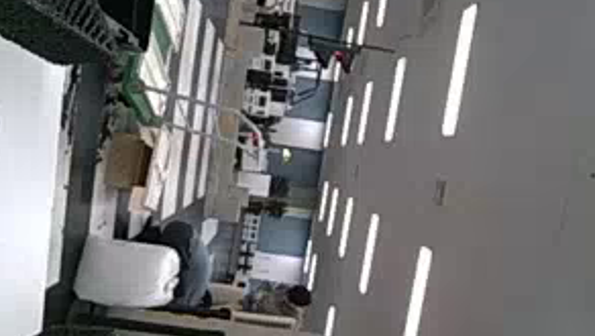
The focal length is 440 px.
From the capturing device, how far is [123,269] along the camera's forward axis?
2414mm

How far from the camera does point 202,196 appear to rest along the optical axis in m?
6.734

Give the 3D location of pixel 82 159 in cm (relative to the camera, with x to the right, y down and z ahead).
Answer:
(-117.5, -4.4, 237.9)

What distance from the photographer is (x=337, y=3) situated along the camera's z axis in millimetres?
12722

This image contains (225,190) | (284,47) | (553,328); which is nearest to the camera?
(553,328)

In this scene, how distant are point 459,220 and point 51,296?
3.232 metres

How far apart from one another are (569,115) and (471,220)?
1.277 metres

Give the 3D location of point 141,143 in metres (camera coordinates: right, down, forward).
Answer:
(-0.992, -0.154, 2.794)

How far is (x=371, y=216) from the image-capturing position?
721.5 cm

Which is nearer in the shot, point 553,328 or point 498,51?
point 553,328

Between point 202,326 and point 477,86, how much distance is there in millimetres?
3140

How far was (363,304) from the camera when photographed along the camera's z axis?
668.9 centimetres

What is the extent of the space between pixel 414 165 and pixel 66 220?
4.201m

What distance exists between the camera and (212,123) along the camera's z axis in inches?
257.72

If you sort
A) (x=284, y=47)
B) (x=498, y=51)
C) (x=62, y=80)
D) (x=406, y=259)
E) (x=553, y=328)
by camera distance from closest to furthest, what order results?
(x=62, y=80)
(x=553, y=328)
(x=498, y=51)
(x=406, y=259)
(x=284, y=47)

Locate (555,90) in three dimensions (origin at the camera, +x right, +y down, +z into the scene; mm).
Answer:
(1645, -492, 2896)

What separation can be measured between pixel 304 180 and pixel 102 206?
31.090 feet

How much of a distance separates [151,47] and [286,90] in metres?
7.796

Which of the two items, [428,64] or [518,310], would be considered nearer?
[518,310]

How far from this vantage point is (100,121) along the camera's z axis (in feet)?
8.415

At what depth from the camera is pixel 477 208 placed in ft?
11.965

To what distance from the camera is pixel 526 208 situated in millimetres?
2950

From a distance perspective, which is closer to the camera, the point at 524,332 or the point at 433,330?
the point at 524,332
